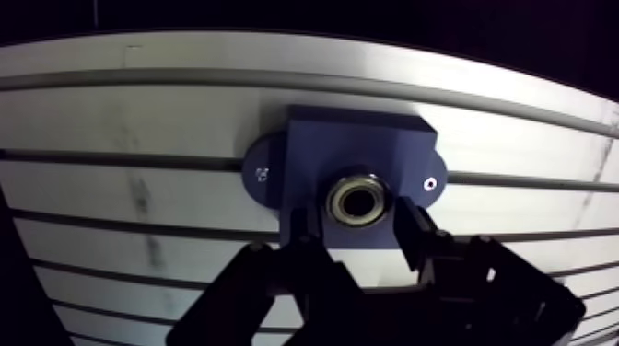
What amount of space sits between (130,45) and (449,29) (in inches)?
6.74

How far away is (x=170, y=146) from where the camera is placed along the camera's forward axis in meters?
0.190

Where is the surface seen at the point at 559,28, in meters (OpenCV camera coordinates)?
(0.169, -0.095, 0.166)

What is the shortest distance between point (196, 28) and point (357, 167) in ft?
0.353

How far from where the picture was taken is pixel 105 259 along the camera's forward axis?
229 mm

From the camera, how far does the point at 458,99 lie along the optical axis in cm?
18.8

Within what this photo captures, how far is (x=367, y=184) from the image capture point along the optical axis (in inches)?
6.71

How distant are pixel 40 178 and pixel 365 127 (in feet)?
0.688

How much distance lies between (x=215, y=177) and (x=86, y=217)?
10.7 centimetres

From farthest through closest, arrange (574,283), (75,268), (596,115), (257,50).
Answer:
(574,283), (75,268), (596,115), (257,50)

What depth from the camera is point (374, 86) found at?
0.183 meters

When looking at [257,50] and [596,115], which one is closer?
[257,50]

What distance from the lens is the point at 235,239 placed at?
225 millimetres

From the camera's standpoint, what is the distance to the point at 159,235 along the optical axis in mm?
220

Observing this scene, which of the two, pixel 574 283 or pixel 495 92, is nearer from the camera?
pixel 495 92

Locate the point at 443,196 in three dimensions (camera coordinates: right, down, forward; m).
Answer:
(0.095, 0.013, 0.215)

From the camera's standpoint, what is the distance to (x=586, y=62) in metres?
0.174

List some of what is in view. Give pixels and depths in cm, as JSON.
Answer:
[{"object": "blue housing", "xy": [304, 156], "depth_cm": 17.0}, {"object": "metal bearing", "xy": [357, 198], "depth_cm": 17.7}]
